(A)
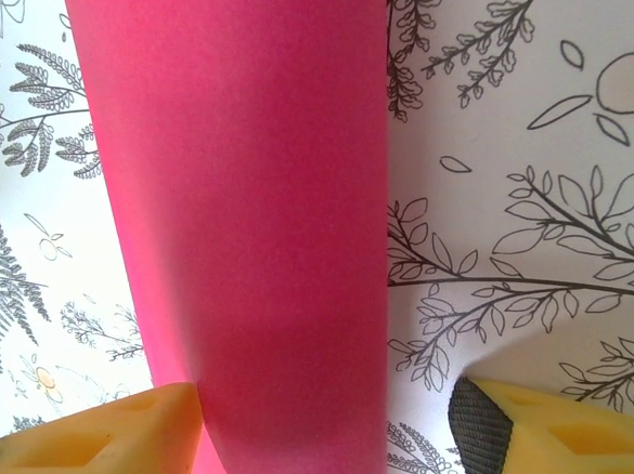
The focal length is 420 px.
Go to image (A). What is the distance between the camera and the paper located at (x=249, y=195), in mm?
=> 72 millimetres.
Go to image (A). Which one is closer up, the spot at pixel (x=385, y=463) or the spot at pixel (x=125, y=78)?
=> The spot at pixel (x=125, y=78).
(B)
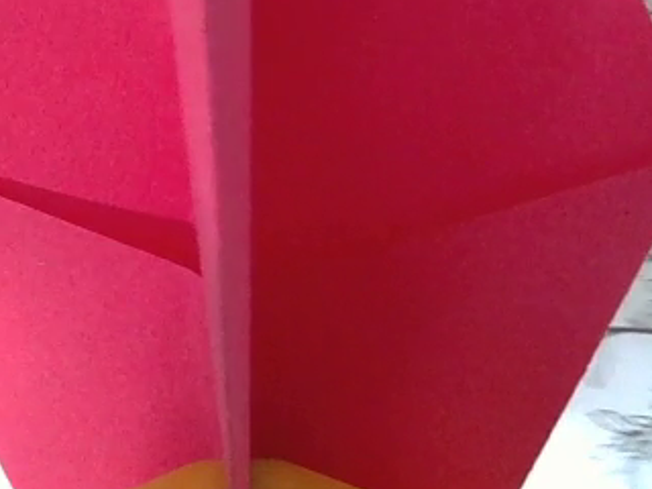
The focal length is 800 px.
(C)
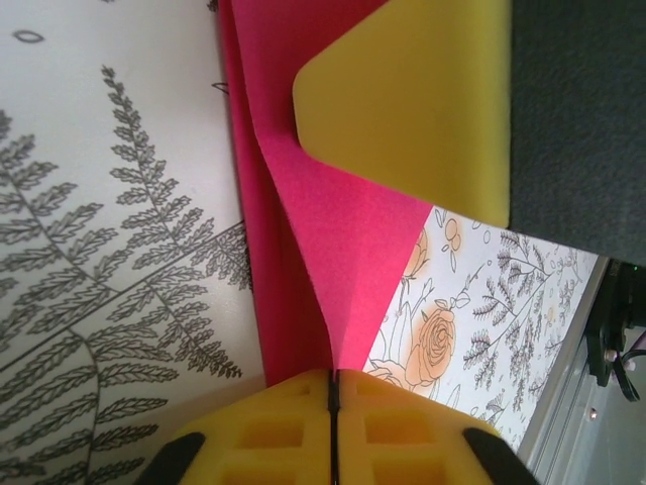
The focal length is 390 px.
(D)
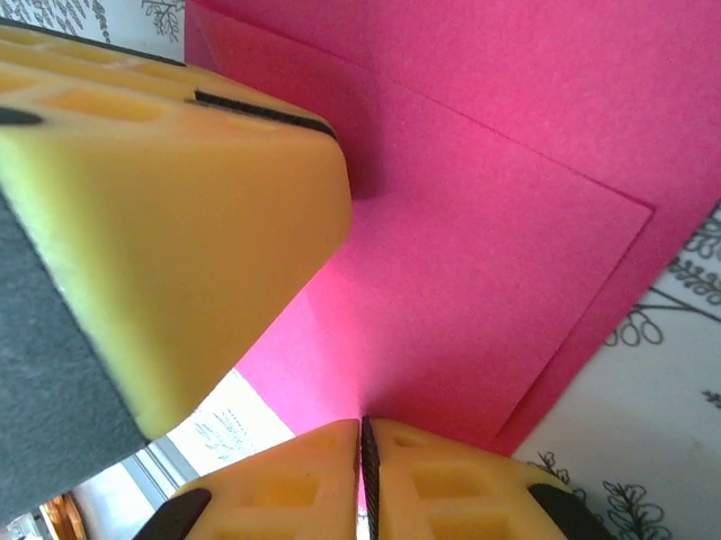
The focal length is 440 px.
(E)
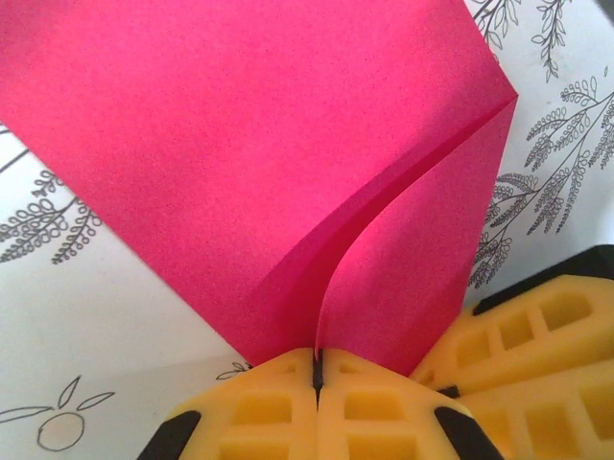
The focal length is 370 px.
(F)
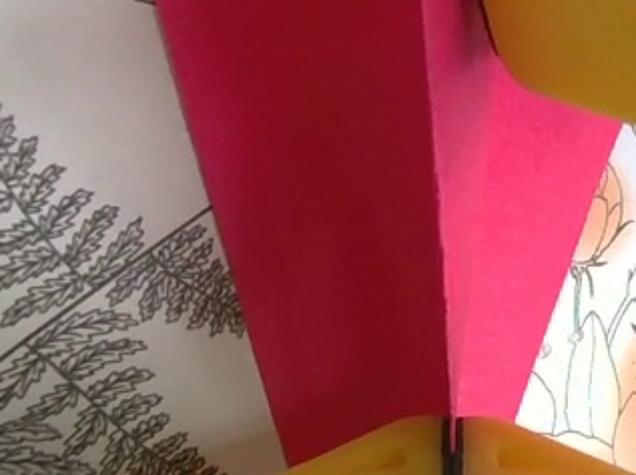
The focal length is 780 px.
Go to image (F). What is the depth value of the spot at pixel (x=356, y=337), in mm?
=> 94 millimetres.
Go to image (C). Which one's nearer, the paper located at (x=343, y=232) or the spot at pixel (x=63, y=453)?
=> The spot at pixel (x=63, y=453).
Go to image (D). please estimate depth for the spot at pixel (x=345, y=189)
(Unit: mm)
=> 63 millimetres.
